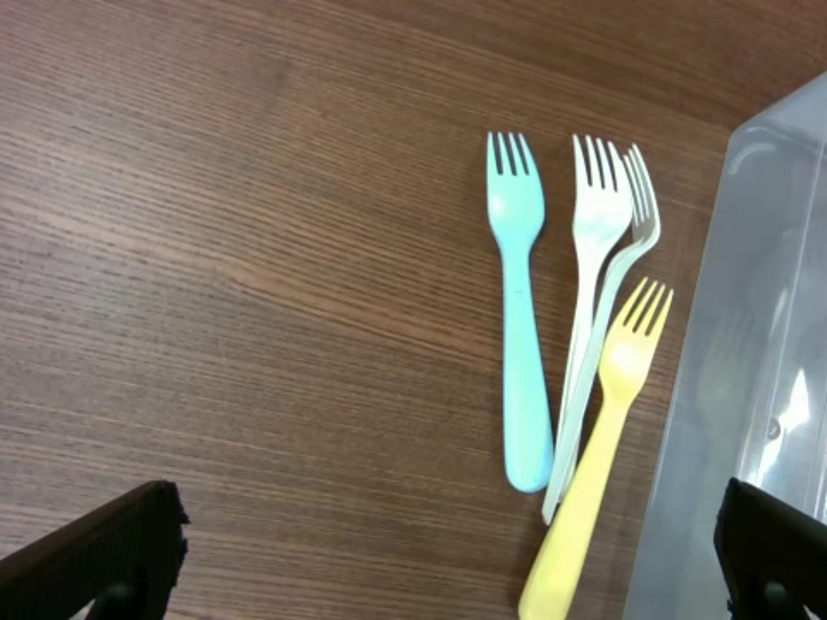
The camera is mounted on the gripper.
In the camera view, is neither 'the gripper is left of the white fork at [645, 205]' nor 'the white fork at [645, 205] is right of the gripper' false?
yes
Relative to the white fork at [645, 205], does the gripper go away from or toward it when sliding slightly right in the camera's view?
toward
